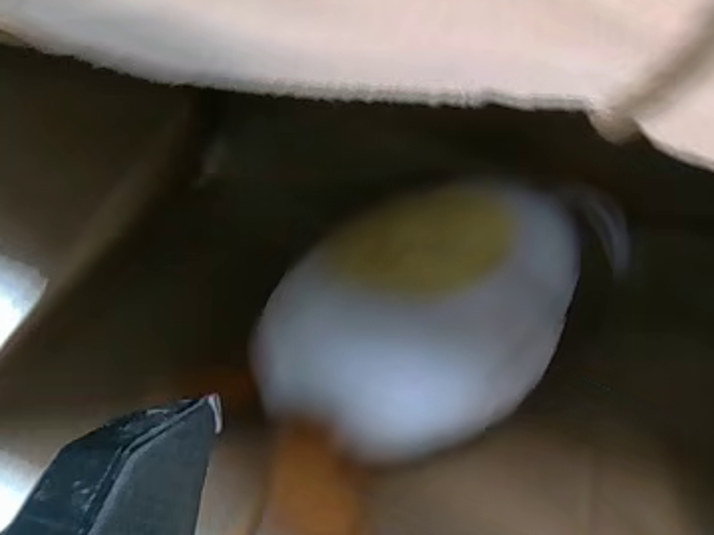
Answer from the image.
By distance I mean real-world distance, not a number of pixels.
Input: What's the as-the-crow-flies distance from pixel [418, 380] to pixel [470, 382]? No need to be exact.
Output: The direct distance between pixel [418, 380] and pixel [470, 382] works out to 1 cm.
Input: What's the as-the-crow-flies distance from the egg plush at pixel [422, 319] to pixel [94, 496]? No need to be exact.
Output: The direct distance between the egg plush at pixel [422, 319] and pixel [94, 496] works out to 10 cm.
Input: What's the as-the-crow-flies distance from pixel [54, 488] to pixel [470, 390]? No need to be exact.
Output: The direct distance between pixel [54, 488] and pixel [470, 390] works out to 10 cm.
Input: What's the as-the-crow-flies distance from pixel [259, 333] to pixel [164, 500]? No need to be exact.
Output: The direct distance between pixel [259, 333] and pixel [164, 500] works out to 10 cm.
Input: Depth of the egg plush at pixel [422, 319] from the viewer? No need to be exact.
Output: The egg plush at pixel [422, 319] sits 16 cm from the camera.
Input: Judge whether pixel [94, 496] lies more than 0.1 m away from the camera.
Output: No.
